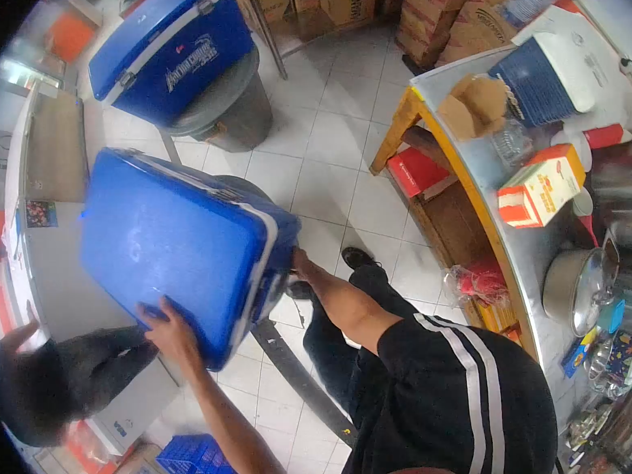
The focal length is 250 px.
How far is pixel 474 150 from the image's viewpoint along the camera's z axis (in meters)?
0.445

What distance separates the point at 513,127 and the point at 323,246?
3.309ft

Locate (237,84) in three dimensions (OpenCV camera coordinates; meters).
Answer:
(-0.290, -0.539, 0.735)

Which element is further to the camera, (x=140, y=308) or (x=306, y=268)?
(x=306, y=268)

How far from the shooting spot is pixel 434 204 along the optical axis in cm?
103.0

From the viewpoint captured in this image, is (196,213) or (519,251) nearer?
(196,213)

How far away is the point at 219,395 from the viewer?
32.9 cm

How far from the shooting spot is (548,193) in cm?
34.5

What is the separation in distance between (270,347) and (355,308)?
112.6 cm

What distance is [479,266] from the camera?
97.4 cm

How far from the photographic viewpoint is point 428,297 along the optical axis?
1.222 m

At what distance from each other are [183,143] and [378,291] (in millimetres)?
1394

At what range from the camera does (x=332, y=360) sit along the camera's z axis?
0.607 meters

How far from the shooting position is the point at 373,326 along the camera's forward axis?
363 mm

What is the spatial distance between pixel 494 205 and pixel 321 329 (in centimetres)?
57.2

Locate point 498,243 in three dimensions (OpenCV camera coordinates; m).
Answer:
(0.431, 0.015, 0.475)

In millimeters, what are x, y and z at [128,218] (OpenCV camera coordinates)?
(-376, -38, 391)

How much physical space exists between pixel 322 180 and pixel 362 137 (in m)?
0.327

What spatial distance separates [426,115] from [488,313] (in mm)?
952

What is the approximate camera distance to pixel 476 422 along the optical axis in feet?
0.377
